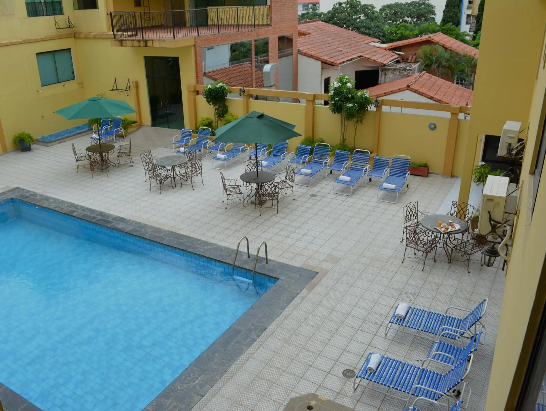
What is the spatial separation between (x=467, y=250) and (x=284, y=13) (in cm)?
1759

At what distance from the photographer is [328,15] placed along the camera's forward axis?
4512 centimetres

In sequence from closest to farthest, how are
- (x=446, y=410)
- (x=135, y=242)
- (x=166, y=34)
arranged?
(x=446, y=410), (x=135, y=242), (x=166, y=34)

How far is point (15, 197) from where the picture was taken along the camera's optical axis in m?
15.4

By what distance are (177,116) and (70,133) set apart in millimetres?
5038

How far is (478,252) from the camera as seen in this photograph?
1121cm

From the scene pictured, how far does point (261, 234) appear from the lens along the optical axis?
12.5 metres

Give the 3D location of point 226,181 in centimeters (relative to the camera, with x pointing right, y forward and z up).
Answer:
(-154, 1594, 79)

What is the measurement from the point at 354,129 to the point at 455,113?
11.6ft

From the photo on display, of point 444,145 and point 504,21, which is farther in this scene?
point 444,145

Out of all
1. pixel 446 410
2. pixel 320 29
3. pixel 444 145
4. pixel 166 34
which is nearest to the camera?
pixel 446 410

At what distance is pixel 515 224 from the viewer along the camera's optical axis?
220 inches

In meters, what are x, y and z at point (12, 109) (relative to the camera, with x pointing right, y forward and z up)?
(-10.64, 19.80, 3.93)

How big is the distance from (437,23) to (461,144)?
5297 cm

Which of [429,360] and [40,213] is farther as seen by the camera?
[40,213]

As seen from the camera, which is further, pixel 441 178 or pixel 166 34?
pixel 166 34

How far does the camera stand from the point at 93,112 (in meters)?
15.9

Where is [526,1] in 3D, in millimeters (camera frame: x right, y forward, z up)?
(5063, 9688, 4070)

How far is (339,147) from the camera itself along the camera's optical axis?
1720 cm

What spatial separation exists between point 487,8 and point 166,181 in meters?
10.8

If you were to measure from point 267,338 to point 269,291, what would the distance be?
153 cm

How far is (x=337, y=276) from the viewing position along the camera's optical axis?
10.4 metres

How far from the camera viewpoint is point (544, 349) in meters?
1.98
